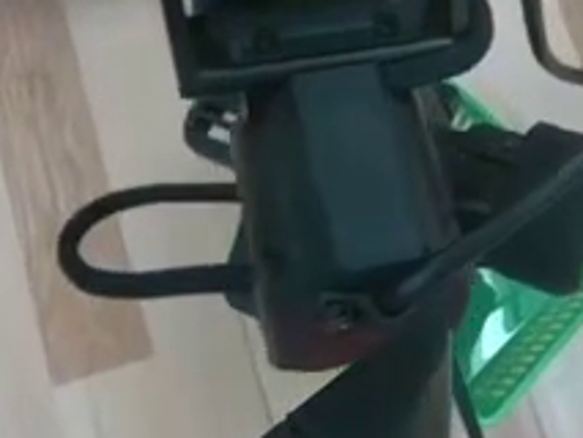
Of the two, the surface at 357,23 and the surface at 105,387, which is closest to the camera? The surface at 357,23, it seems.
Distance from the surface at 110,157 to the surface at 357,23? Around 258 millimeters.
Can you measure the surface at 406,157 to the surface at 578,26? 313 millimeters
Say the depth of the surface at 406,157. Roughly 235 millimeters.
